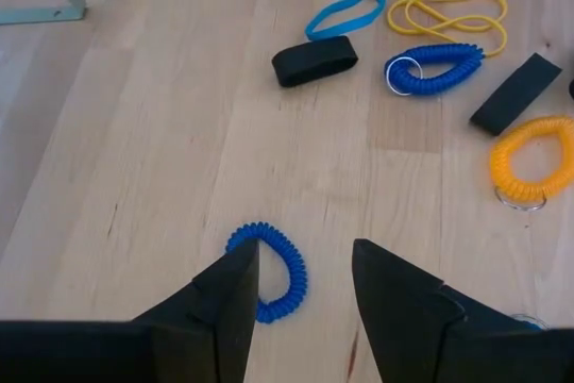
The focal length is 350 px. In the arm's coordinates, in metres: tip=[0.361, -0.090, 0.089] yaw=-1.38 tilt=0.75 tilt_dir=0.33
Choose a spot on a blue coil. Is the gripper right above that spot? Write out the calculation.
Blue coil: pixel (273, 310)
Where the gripper would land: (312, 291)
Error right in the picture ≈ -0.022 m
Error up in the picture ≈ -0.011 m
Picture right, in the arm's axes = (cos(yaw), sin(yaw)) = (cos(-1.38), sin(-1.38)) = (0.190, -0.982)
Picture up, in the arm's axes = (-sin(yaw), cos(yaw)) = (0.982, 0.190)
Move = error right * picture right + error up * picture up = -0.022 * (0.190, -0.982) + (-0.011) * (0.982, 0.190) = (-0.015, 0.020) m
Target = tip + move = (0.361, -0.090) + (-0.015, 0.020) = (0.346, -0.070) m
Distance to move = sqrt((-0.015)^2 + 0.020^2) = 0.025 m
Lined up (within 0.02 m)? 0.025 >= 0.02, so no
